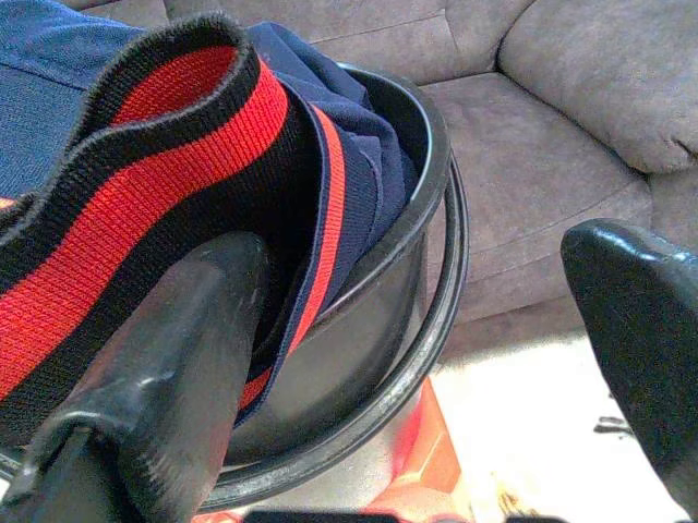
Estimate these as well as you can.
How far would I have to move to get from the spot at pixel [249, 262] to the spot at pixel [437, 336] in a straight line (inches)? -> 6.1 in.
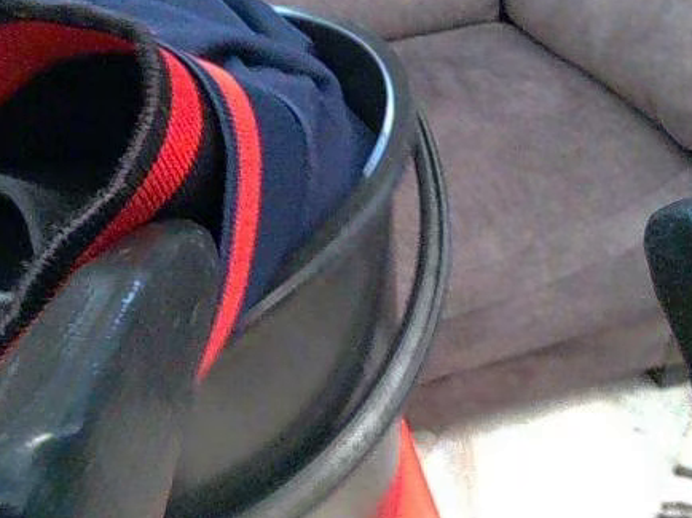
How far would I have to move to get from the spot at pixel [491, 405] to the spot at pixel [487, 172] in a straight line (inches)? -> 12.2 in.
